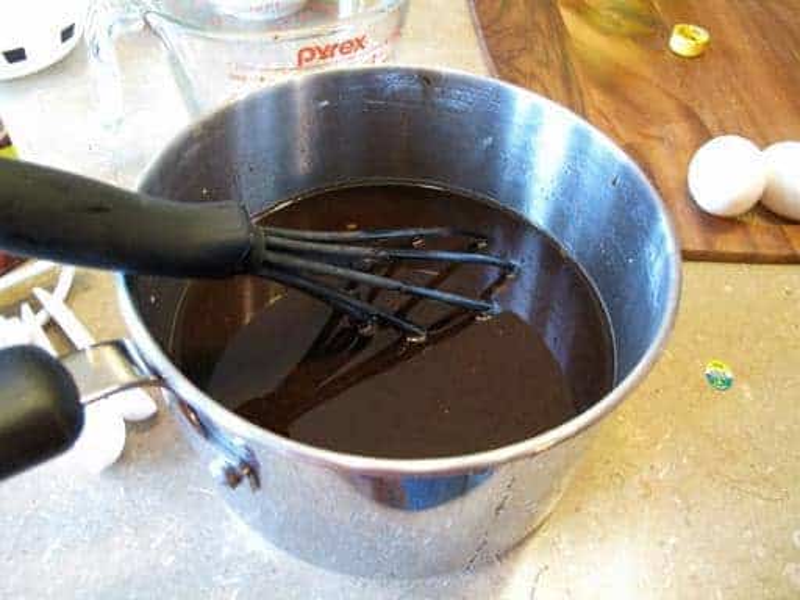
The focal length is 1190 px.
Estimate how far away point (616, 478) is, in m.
0.48
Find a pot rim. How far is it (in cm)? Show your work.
Location: (407, 464)
Opposite edges: (144, 352), (674, 310)
Size in the image = sqrt((674 - 144)**2 + (352 - 310)**2) = 532 px
Actual size ~ 16.3 cm
Distance from the camera = focal length * actual size / size in the image = 1190 * 16.3 / 532 = 36.5 cm
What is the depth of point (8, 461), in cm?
35.5
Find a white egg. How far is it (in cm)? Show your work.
Location: (727, 175)
Opposite edges: (707, 211), (747, 139)
Size in the image = sqrt((747 - 707)**2 + (211 - 139)**2) = 82 px
Actual size ~ 3.9 cm
Distance from the camera = focal length * actual size / size in the image = 1190 * 3.9 / 82 = 56.6 cm
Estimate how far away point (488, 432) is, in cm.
45.9
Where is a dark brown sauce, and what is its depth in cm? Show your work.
Location: (391, 371)
Opposite edges: (172, 349), (610, 333)
Size in the image = sqrt((610 - 172)**2 + (349 - 333)**2) = 438 px
Actual size ~ 17.9 cm
Distance from the camera = focal length * actual size / size in the image = 1190 * 17.9 / 438 = 48.6 cm
